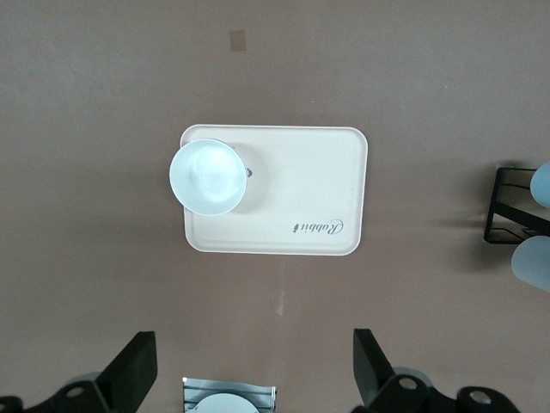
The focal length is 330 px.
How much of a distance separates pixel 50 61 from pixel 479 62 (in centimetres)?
67.7

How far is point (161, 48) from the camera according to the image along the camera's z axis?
52.1cm

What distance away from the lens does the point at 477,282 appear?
0.601 meters

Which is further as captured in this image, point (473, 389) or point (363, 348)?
point (363, 348)

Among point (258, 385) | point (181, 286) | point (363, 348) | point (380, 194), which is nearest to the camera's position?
point (363, 348)

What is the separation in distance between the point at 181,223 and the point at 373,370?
0.520 meters

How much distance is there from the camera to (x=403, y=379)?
107mm

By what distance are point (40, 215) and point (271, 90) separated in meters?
0.472

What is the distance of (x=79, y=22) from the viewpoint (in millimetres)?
515

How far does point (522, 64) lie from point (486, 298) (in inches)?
15.76

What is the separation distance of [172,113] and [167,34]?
118 millimetres

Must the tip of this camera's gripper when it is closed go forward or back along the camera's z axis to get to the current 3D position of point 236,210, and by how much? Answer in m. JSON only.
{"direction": "forward", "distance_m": 0.416}

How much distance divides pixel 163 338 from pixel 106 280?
159mm

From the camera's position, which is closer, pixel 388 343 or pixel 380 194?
pixel 380 194

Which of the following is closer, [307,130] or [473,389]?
[473,389]

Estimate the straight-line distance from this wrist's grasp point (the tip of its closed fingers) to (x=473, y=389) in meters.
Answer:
0.095

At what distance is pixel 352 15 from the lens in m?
0.499

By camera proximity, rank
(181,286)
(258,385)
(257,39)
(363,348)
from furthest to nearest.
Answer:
(258,385) → (181,286) → (257,39) → (363,348)

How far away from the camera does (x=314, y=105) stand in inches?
21.02

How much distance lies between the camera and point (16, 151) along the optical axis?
57.1 cm

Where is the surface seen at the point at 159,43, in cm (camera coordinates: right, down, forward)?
(-18.5, -26.1, 51.9)

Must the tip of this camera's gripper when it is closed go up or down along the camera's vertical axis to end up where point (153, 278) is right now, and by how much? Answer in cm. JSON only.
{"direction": "down", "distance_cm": 6.6}

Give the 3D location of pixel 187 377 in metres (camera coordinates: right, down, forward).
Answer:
(-0.184, 0.342, 0.678)

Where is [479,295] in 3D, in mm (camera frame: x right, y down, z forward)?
(370, 157, 607)

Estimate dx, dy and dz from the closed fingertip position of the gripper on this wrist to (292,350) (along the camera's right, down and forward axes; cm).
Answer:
(4.0, 21.3, 48.7)

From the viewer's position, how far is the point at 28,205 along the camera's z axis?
595mm

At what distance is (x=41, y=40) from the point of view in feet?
1.720
